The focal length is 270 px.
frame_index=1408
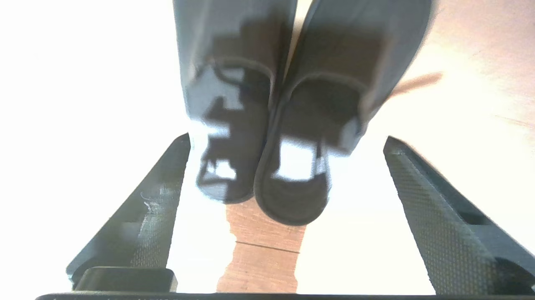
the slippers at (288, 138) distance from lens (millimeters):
245
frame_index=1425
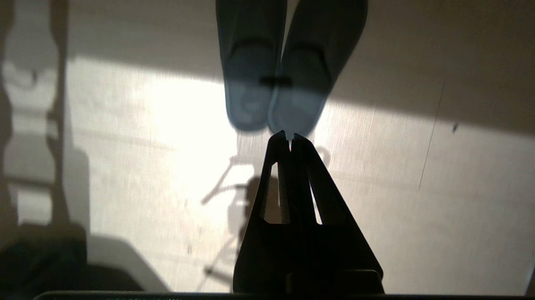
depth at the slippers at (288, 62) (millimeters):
421
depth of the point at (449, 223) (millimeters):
478
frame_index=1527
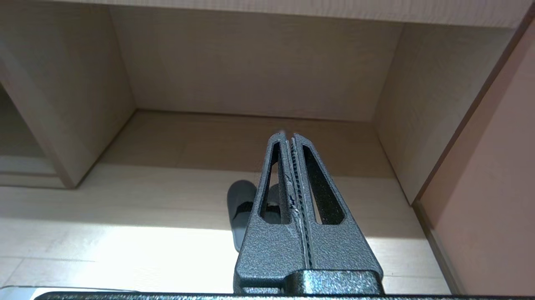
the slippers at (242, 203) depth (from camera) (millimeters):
838
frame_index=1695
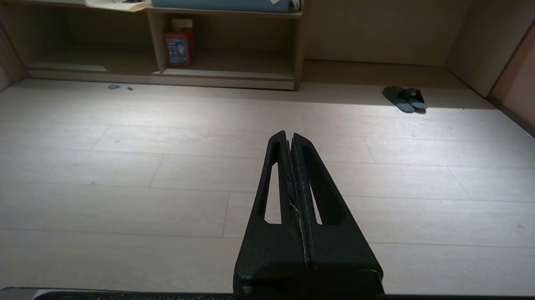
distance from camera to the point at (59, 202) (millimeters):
904
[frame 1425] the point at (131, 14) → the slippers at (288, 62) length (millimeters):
259
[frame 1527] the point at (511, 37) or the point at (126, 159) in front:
point at (511, 37)
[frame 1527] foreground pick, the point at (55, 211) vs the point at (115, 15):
point at (55, 211)
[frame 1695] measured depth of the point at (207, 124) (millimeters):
1315
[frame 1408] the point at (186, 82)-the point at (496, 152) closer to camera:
point at (186, 82)
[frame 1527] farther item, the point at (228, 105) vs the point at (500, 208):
point at (228, 105)
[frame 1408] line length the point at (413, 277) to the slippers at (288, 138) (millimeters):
231
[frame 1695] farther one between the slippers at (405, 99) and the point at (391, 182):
slippers at (405, 99)
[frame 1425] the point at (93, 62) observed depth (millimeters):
430
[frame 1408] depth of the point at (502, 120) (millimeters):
279
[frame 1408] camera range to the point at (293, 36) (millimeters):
252
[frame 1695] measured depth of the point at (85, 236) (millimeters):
809
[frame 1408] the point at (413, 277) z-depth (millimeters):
314
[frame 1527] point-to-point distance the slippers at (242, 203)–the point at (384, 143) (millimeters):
689
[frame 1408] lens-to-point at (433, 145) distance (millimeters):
281
